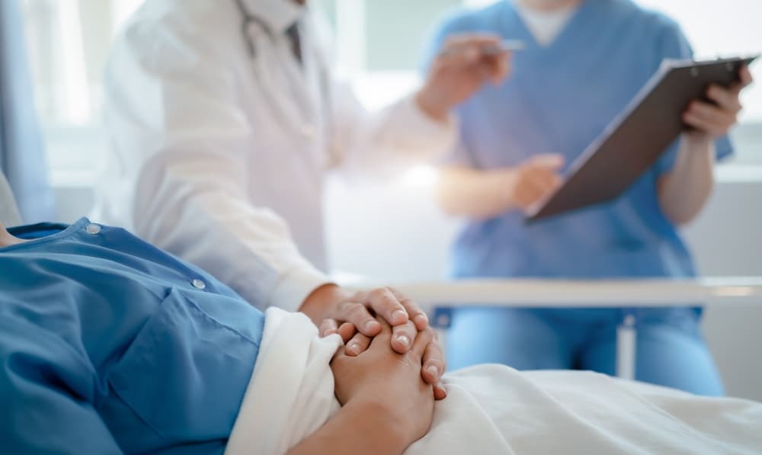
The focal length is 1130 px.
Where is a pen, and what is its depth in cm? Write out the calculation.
Pixel: (493, 48)
Edges: (442, 52), (526, 45)
Size in the image = sqrt((526 - 442)^2 + (52 - 45)^2) = 84 px
Actual size: about 13.5 cm
Distance = focal length * actual size / size in the image = 1130 * 13.5 / 84 = 181.6 cm
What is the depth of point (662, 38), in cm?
191.2
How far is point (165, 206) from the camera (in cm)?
148.7
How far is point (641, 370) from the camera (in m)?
1.706
